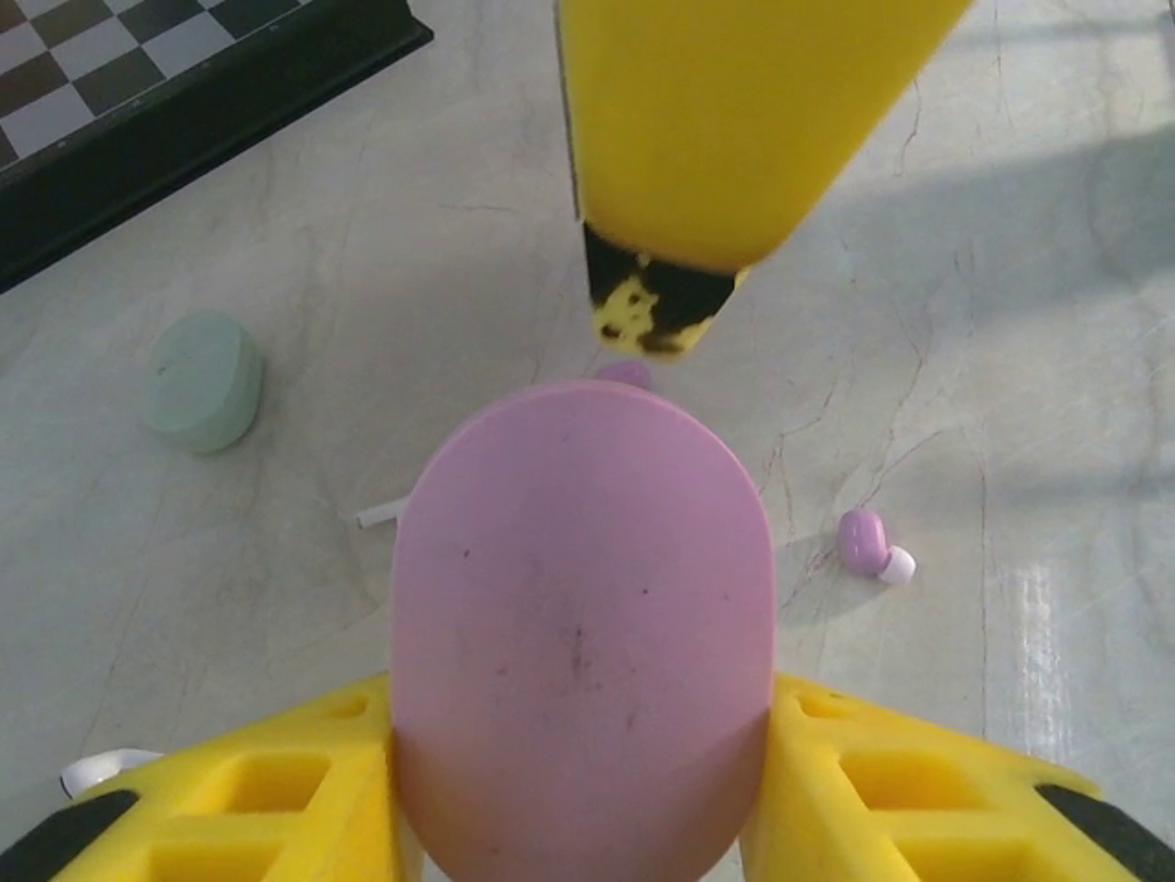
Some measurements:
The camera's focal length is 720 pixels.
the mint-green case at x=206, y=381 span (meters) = 0.06
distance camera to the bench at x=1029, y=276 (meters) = 0.28
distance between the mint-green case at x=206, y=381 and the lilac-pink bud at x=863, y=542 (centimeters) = 25
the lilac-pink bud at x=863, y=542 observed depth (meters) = 0.23
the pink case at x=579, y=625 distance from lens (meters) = 0.07
